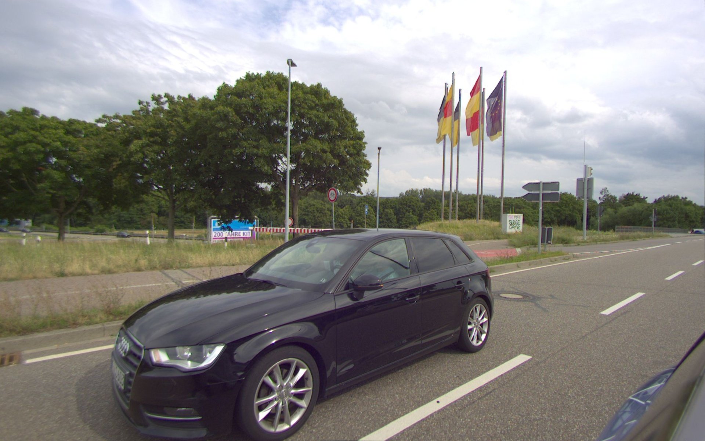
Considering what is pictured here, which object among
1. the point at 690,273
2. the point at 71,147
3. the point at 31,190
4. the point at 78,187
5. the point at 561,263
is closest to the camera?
the point at 690,273

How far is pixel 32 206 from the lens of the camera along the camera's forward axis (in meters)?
34.2

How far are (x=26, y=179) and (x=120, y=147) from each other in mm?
19213

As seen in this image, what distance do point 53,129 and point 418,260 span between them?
126 feet

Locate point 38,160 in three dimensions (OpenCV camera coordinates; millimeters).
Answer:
(-26794, -4608, 31533)

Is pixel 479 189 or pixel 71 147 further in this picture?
pixel 479 189

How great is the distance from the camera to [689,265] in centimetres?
1296

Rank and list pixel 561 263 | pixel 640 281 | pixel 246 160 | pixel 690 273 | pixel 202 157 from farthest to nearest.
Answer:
pixel 246 160 > pixel 202 157 > pixel 561 263 > pixel 690 273 > pixel 640 281

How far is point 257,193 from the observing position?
34.0 meters

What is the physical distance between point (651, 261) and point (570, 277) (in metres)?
7.19

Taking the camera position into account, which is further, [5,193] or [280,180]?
[5,193]

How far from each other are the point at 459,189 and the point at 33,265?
166 ft

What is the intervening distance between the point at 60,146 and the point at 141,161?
7.56m

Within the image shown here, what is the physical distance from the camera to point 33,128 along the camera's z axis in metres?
31.7

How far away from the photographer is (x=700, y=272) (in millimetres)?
11038

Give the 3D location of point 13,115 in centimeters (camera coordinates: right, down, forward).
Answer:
(-2828, -817, 3086)

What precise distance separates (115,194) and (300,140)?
82.6ft

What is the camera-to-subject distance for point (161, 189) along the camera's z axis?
30.7m

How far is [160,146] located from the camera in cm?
2732

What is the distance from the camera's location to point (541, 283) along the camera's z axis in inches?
344

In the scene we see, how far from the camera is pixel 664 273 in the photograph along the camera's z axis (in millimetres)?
10756

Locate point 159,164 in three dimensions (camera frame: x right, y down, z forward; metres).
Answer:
(-14.70, -3.93, 28.53)

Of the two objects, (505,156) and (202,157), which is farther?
(505,156)
